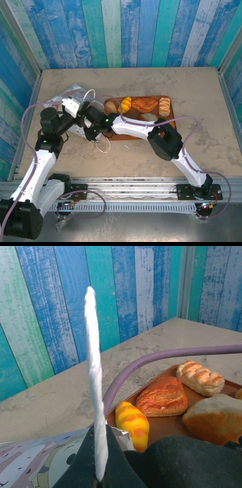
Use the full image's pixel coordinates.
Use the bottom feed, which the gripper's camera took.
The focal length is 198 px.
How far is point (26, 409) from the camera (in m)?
0.506
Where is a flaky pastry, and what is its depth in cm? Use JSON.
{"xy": [163, 396], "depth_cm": 42.6}
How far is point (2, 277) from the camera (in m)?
0.461
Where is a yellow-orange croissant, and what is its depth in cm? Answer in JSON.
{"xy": [132, 422], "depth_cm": 37.4}
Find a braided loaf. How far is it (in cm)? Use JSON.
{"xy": [199, 378], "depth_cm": 45.3}
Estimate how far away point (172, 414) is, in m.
0.413
